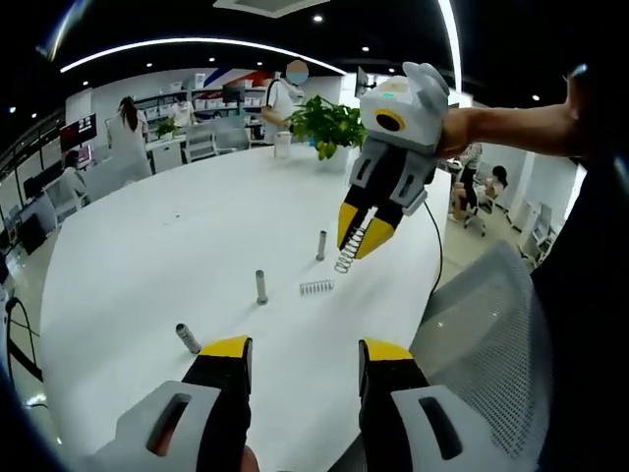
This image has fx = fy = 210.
Check whether the distance from the camera to the table at pixel (148,247) is below 20 cm. Answer yes or no. Answer: no
At what distance from the camera does the surface at (297,320) appear? Tell me briefly. Answer: It's about 27.7 cm away.
How far into the scene is the surface at (409,344), counting from the camera? Tell me briefly. Answer: The depth is 24.7 cm.
Is the surface at (333,91) more remote from the camera than the surface at (459,360)? Answer yes or no. Answer: yes
Now determine: the surface at (413,192) or the surface at (320,339), which is farther from the camera? Tell me briefly. Answer: That's the surface at (320,339).
So how far away from us is the surface at (174,376) in this picture? Tell me briefly. Answer: That's 17.8 cm.
